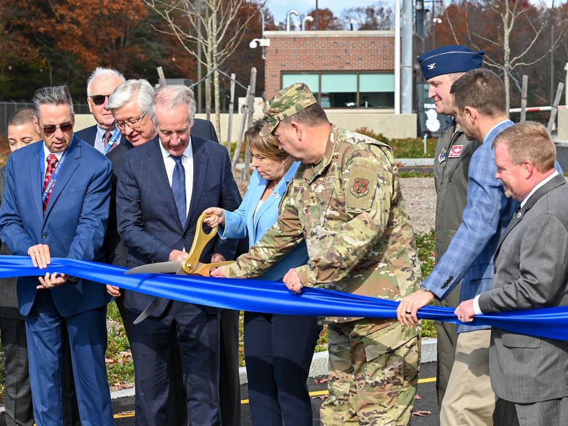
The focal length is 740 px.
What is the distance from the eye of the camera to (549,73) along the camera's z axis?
218 feet

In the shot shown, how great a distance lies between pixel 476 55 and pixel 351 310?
1.98 m

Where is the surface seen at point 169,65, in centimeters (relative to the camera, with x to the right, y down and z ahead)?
(-702, -907, 4555)

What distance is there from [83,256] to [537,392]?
8.52ft

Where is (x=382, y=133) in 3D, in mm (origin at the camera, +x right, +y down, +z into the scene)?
(4416, -3562, 33198)

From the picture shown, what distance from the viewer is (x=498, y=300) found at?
335 cm

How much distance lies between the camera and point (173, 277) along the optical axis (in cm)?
423

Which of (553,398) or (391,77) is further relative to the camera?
(391,77)

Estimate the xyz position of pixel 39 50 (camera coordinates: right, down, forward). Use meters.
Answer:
(-13.25, -8.80, 40.12)

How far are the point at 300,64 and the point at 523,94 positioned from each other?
19802mm

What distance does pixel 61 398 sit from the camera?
14.9ft

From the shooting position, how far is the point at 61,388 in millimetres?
4540

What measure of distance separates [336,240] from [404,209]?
475 millimetres

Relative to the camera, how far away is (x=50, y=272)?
4.33 metres

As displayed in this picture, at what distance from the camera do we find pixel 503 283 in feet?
11.3

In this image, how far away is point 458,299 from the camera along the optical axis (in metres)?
4.42

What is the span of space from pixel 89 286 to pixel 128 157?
82 cm

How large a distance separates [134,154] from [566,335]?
8.68 ft

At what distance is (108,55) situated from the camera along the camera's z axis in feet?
135

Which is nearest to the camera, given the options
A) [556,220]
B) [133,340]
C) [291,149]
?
[556,220]

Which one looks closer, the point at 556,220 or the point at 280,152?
the point at 556,220

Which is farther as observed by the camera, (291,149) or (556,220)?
(291,149)

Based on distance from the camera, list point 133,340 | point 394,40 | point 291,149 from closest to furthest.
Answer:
point 291,149, point 133,340, point 394,40
